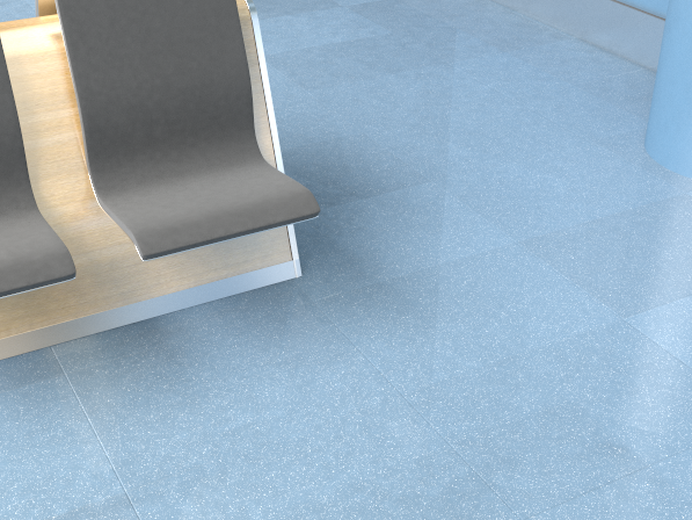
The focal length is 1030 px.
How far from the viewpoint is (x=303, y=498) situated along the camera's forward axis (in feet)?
7.61

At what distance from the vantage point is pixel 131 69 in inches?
107

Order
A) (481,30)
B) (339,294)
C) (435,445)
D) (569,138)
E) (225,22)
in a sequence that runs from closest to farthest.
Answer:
(435,445)
(225,22)
(339,294)
(569,138)
(481,30)

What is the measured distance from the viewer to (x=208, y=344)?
2.82 meters

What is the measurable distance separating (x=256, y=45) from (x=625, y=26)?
242cm

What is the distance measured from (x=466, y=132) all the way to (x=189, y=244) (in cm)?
182

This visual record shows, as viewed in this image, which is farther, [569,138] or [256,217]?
[569,138]

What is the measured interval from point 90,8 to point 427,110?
6.15ft

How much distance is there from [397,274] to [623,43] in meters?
2.27

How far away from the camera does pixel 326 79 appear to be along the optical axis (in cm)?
454

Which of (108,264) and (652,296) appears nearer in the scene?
(108,264)

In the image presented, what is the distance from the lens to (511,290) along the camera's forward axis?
3.07 meters

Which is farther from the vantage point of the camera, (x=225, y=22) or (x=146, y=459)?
(x=225, y=22)

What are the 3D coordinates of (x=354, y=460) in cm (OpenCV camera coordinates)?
(2, 47, 243)

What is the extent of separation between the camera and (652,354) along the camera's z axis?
111 inches

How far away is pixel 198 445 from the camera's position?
8.09 feet

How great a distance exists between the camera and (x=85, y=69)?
8.76 feet

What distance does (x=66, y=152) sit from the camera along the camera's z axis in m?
2.75

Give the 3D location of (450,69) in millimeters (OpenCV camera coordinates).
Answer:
(474, -868, 4669)

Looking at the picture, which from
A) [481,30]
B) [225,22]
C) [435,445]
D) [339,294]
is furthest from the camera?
[481,30]

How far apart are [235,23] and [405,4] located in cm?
283

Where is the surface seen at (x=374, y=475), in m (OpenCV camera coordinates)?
(0.07, 0.50, 2.39)

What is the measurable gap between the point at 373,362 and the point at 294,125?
159 cm
